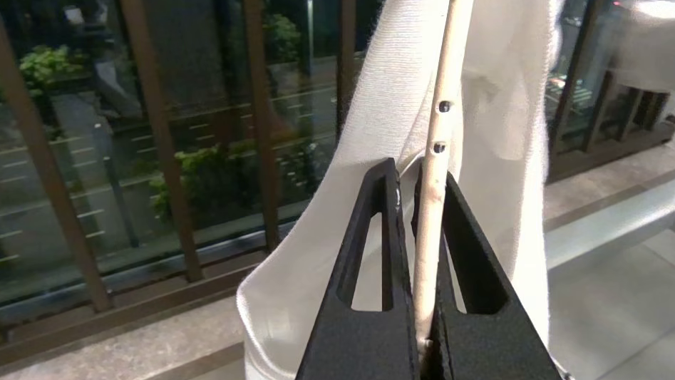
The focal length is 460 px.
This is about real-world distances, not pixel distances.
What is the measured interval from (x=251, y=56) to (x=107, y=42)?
168mm

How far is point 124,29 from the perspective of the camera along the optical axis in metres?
0.534

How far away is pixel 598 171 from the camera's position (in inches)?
42.15

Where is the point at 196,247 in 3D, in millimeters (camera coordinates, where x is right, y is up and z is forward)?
(-207, -85, 695)

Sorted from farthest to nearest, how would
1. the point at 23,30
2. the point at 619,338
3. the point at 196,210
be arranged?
1. the point at 619,338
2. the point at 196,210
3. the point at 23,30

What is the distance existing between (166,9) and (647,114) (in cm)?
116.4

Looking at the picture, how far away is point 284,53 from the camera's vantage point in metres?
0.642

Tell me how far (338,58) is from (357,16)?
64mm

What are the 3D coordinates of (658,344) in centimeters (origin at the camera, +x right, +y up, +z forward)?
(73.8, -35.5, 100.2)

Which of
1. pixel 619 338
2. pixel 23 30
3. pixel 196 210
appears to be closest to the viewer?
pixel 23 30

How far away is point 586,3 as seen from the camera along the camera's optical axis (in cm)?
82.9

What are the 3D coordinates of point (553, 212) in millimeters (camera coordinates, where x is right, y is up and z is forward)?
(456, -47, 944)

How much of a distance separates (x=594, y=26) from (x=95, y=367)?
1.021m

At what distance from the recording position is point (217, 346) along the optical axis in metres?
0.672

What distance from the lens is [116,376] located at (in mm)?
637

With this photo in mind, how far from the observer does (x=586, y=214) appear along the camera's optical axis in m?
0.992

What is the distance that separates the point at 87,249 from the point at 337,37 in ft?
1.472

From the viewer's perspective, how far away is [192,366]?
661 mm

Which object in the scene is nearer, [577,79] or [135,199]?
[135,199]

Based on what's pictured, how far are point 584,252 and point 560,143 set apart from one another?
294 mm

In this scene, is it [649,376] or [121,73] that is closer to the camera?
[121,73]

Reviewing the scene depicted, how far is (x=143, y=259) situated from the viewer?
2.289 ft
